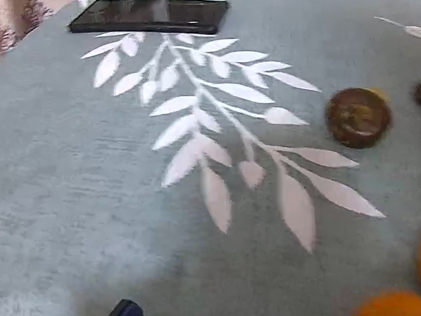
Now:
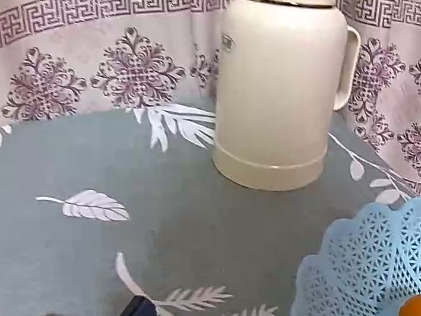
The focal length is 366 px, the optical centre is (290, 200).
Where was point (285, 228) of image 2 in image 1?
out of view
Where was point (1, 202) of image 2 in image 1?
[337, 8]
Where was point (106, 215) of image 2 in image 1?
out of view
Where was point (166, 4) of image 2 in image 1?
out of view
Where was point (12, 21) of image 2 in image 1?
out of view
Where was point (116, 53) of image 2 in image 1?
out of view
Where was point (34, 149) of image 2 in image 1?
out of view
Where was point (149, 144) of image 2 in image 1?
out of view
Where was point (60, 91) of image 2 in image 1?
out of view
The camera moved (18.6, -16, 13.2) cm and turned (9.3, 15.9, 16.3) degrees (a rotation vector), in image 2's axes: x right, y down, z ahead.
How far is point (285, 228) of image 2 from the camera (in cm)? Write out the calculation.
Match in image 1: out of view, so can't triangulate
Estimated depth ≈ 32.6 cm
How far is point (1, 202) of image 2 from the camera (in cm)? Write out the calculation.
Match in image 1: (337, 8)
Lens distortion: too large to triangulate
Estimated depth ≈ 29.4 cm
